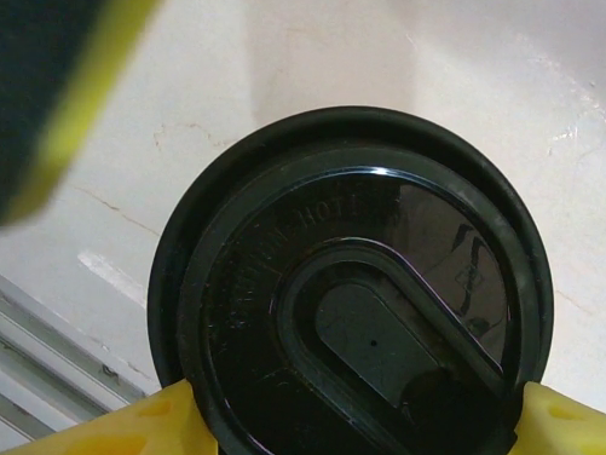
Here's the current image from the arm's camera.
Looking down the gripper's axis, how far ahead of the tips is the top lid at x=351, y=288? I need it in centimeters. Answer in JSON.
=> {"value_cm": 1}
